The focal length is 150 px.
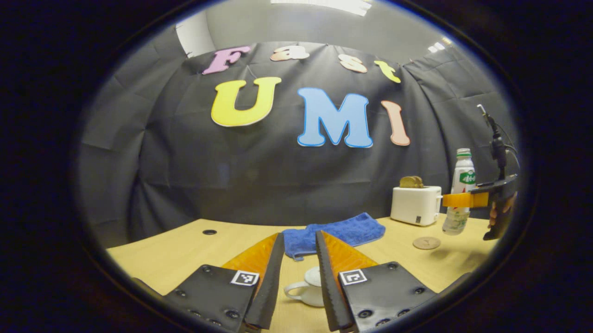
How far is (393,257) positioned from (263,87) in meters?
0.91

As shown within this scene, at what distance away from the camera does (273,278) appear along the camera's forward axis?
0.06 meters

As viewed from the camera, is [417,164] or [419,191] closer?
[419,191]

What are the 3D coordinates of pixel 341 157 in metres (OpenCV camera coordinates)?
(0.182, -0.057, 0.635)

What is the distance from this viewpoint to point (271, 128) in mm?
612

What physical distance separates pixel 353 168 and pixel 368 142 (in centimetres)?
16.4

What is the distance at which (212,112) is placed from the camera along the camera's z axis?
1.868ft

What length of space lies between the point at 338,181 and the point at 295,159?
0.21m

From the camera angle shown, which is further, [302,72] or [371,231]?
[302,72]

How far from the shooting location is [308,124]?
2.055 ft

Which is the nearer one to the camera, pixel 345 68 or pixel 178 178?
pixel 178 178

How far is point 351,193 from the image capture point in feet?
2.08

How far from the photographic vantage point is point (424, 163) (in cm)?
66.7

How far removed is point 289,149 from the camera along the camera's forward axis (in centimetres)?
61.8

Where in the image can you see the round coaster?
[426,243]

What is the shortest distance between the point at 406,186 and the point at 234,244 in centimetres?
71.3

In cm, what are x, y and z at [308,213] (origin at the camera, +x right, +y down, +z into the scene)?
(3.9, 21.5, 62.1)

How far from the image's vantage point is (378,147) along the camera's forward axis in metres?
0.65
